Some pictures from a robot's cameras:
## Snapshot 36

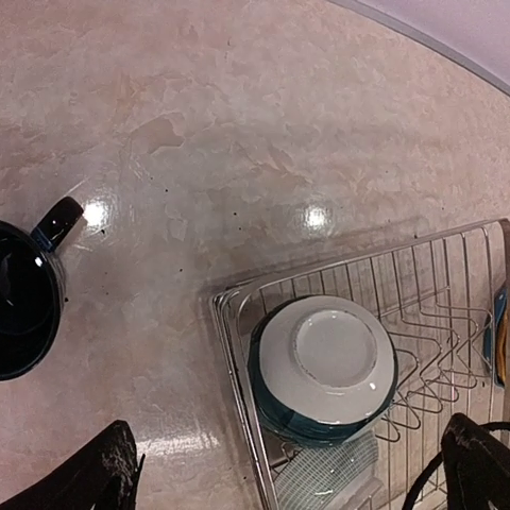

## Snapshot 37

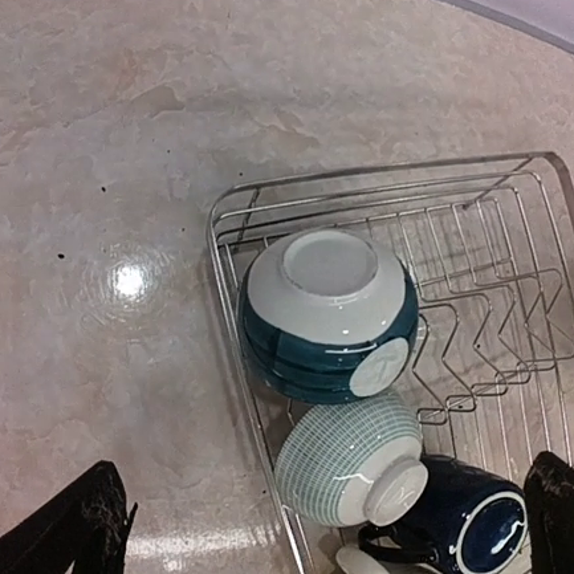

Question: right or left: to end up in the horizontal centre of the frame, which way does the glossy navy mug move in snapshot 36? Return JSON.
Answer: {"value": "right"}

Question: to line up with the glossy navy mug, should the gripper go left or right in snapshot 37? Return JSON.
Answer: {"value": "right"}

